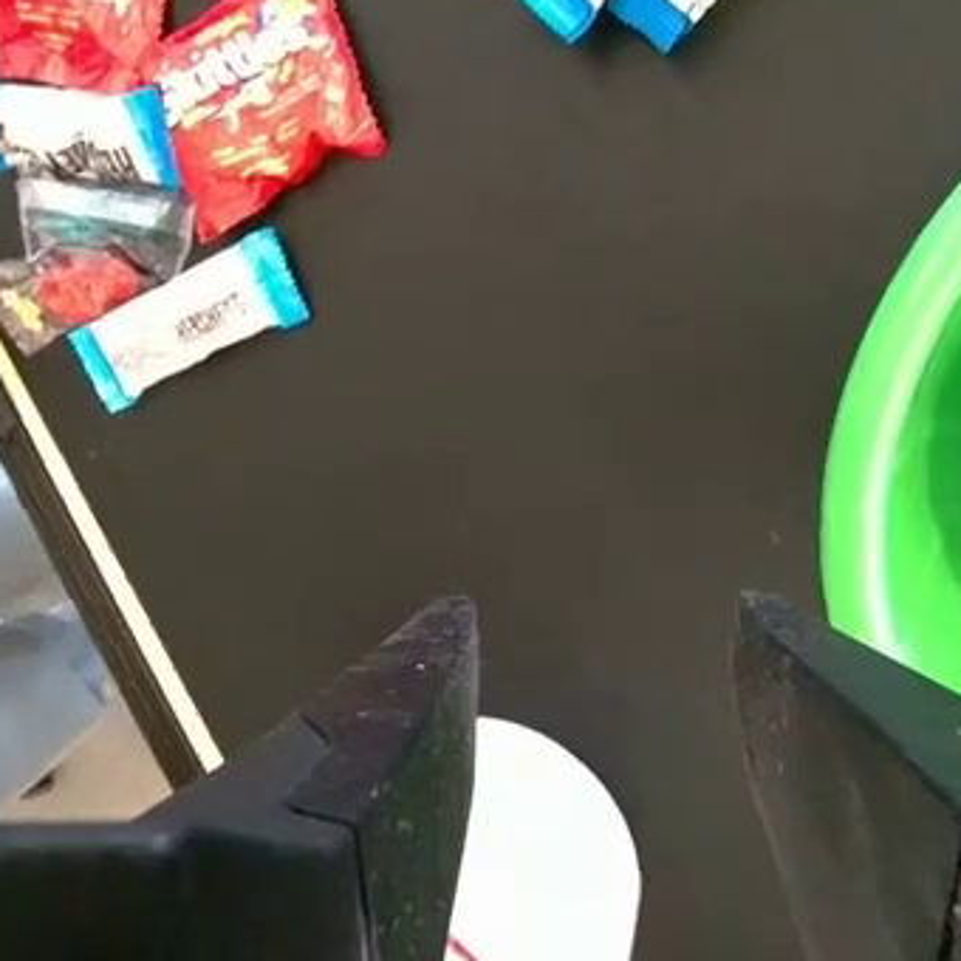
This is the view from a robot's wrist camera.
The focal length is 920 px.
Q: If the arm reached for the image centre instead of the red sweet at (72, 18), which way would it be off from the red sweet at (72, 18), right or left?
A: right
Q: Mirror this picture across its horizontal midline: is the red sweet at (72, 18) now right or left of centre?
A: left
